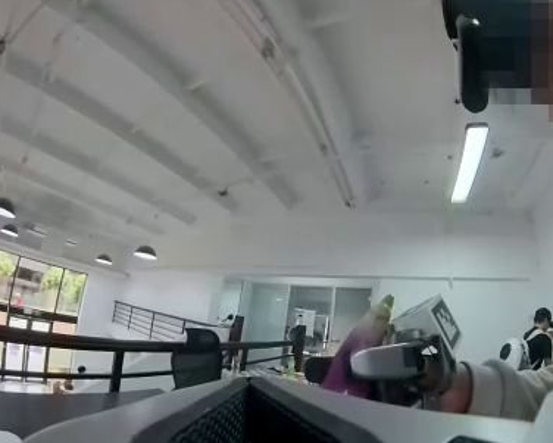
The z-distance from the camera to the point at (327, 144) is 288 cm.
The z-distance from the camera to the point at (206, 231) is 579 cm.
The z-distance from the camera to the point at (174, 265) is 583 cm.
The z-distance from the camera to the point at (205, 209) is 547 cm.
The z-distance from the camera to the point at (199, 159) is 389 cm.
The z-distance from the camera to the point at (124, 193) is 464 cm.
